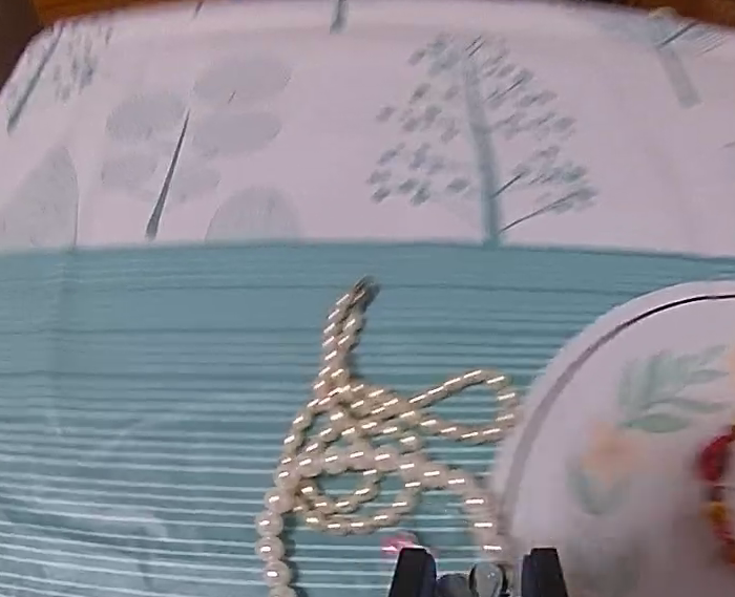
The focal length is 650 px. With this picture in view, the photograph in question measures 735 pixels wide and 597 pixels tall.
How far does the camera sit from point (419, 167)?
0.247m

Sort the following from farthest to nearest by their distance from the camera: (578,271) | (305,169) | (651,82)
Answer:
(651,82) > (305,169) > (578,271)

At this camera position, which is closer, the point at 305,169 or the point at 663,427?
the point at 663,427

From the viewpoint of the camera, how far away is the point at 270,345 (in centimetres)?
21.0

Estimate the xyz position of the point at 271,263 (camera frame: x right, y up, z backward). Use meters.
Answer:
(-0.034, 0.013, -0.226)

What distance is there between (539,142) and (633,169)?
0.040 m

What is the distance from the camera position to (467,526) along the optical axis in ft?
0.574

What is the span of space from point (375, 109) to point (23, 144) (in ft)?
0.554

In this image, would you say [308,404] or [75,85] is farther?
[75,85]

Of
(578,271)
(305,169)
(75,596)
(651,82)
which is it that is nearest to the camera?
(75,596)

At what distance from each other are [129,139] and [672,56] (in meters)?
0.263

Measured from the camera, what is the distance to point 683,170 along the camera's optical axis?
0.803ft

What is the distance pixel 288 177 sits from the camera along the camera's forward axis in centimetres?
24.7

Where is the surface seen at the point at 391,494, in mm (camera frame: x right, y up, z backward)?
(6, -57, -181)

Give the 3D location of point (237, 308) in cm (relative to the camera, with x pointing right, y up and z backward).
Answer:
(-4.4, -0.3, -21.7)

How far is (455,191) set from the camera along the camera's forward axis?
24.0 cm

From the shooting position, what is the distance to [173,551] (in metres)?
0.176

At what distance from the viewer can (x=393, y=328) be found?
21.0 centimetres

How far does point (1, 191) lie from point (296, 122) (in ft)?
0.456

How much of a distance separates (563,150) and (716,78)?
11.2 centimetres

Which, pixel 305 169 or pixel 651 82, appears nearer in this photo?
pixel 305 169

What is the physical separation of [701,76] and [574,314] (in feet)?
0.551

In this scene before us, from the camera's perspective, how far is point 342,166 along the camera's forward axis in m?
0.249
